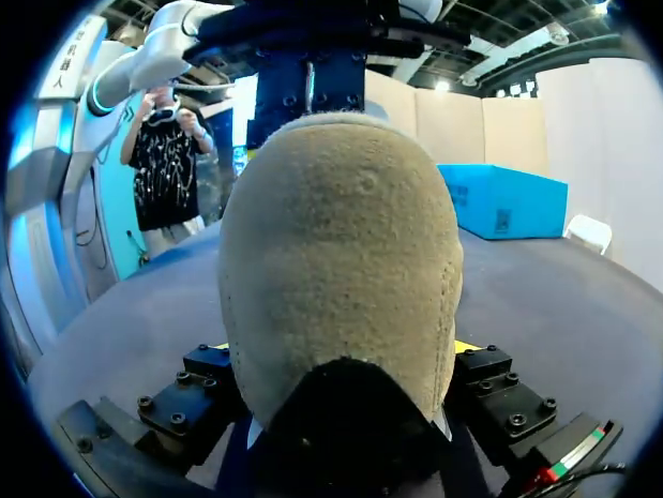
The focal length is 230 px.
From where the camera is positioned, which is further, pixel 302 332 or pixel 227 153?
pixel 227 153

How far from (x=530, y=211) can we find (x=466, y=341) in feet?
1.29

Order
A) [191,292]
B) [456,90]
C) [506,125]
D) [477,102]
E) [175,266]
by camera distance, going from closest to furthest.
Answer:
1. [191,292]
2. [175,266]
3. [506,125]
4. [477,102]
5. [456,90]

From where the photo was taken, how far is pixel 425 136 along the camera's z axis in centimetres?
199.0

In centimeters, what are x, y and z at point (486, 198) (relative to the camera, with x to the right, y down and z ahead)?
(28.1, -9.4, 33.3)

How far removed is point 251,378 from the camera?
54 mm

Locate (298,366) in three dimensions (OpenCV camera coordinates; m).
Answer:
(-0.008, 0.028, 0.048)

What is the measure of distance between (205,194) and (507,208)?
2536 mm

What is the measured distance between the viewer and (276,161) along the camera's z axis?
49 mm

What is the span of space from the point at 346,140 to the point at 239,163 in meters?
2.30

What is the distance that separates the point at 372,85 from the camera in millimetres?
1622

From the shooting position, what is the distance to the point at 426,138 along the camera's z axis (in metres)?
2.00

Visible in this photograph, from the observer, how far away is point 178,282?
0.25 m

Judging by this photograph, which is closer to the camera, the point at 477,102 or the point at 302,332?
the point at 302,332

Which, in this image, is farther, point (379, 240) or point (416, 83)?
point (416, 83)

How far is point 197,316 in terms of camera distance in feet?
0.59

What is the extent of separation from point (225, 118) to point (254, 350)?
2.56 meters

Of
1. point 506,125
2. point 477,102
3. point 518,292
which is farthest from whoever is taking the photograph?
point 477,102

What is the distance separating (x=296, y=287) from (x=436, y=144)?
251.7 centimetres

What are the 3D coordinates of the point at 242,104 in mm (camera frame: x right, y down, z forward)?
(-774, -1217, 1516)

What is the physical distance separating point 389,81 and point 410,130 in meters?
0.55

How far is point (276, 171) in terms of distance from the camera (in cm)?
4.9

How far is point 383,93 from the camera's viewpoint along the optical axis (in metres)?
1.70
